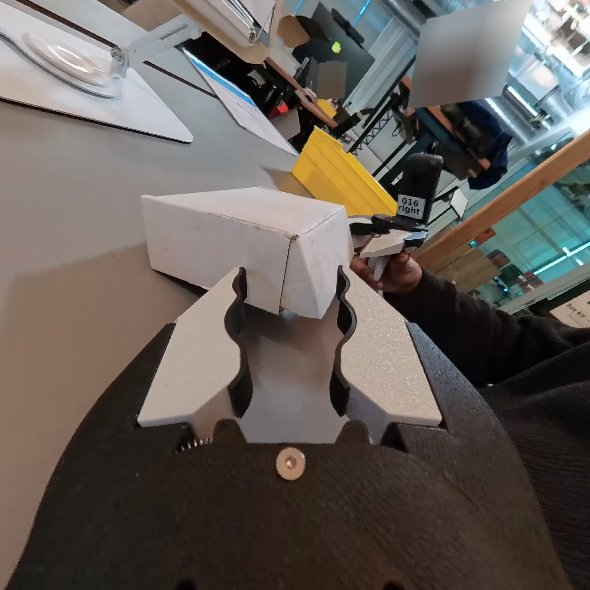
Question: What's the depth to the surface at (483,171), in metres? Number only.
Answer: 1.460

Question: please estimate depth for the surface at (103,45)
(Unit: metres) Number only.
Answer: 0.351

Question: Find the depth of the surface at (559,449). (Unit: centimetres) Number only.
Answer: 23.9

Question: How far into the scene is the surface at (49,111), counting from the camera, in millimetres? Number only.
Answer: 211

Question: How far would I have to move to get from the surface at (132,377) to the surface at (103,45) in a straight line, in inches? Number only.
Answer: 20.5

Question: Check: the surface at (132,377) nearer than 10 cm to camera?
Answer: yes

